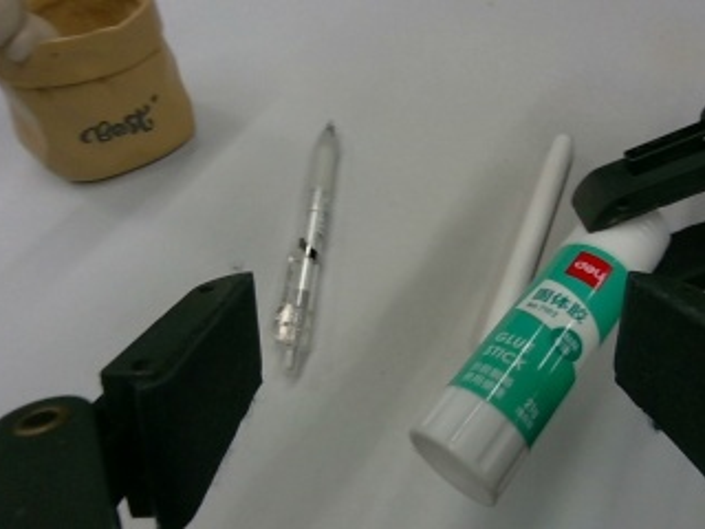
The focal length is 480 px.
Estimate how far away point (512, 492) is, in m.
0.18
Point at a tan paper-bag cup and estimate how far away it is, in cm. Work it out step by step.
Pixel: (93, 93)
Opposite edges: (11, 111), (170, 52)
Size in pixels = √((170 − 11)² + (111 − 52)²) = 170 px
True size ≈ 7.5 cm
Distance from the camera = focal length × true size / size in pixels = 480 × 7.5 / 170 = 21.2 cm
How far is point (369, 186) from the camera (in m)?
0.26
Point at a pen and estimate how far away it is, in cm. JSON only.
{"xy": [296, 309], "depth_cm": 22.0}
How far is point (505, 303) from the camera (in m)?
0.22
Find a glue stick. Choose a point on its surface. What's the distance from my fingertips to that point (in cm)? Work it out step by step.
Where the fingertips would meet: at (441, 296), depth ≈ 11.4 cm
Glue stick: at (505, 391), depth ≈ 11.2 cm
Ahead = object depth − fingertip depth = 11.2 − 11.4 = -0.2 cm
Right of the fingertips ≈ 1.5 cm
Down from the fingertips ≈ 2.2 cm
Distance = √(ahead² + right² + down²) = √((-0.2)² + 1.5² + 2.2²) = 2.7 cm
